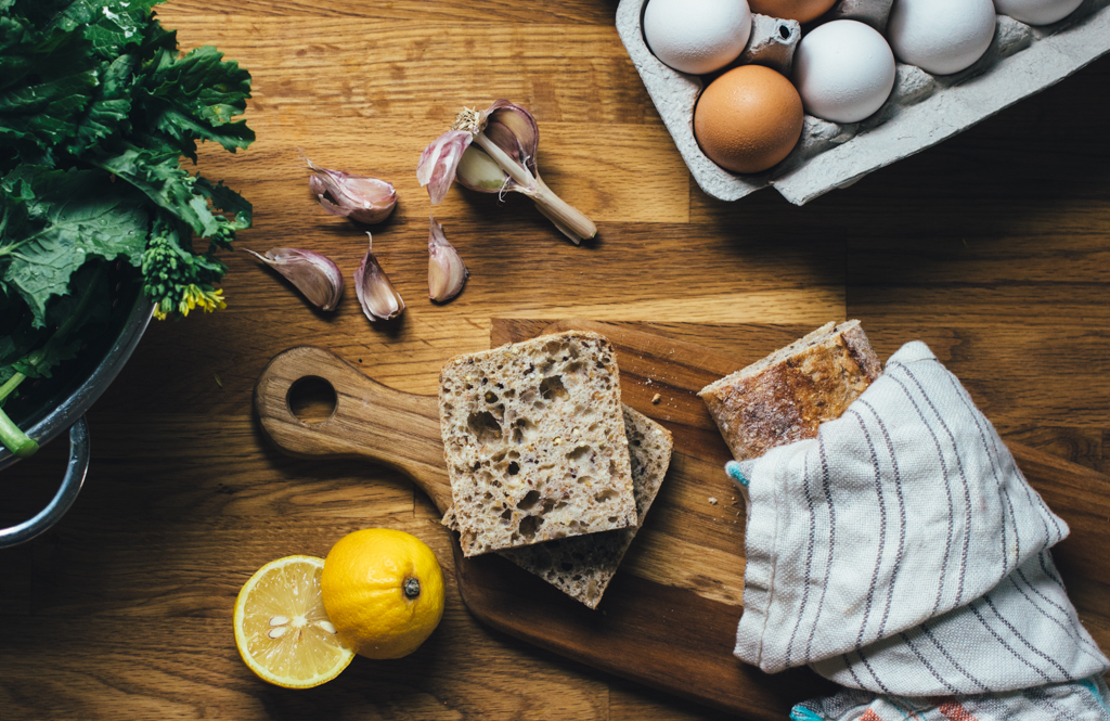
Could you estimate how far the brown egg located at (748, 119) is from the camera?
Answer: That's 15.1in.
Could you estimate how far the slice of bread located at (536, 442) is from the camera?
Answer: That's 15.5in.
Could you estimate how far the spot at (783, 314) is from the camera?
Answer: That's 17.0in.
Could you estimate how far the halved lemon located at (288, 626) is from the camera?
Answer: That's 15.8in.
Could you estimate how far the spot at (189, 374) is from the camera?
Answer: That's 16.6in.
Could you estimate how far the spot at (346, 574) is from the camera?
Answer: That's 15.0in.
